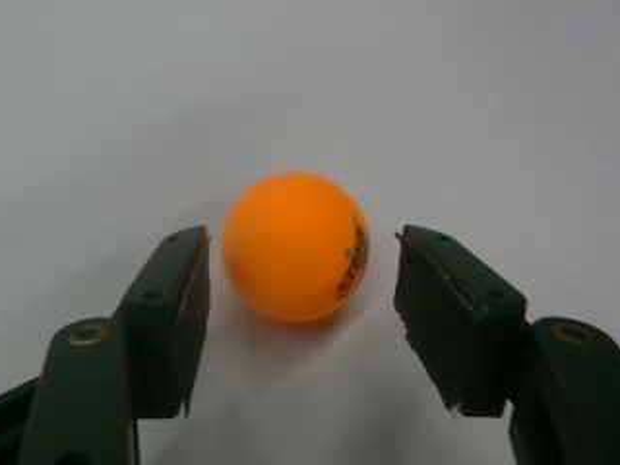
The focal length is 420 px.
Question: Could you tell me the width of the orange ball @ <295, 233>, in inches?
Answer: 1.3

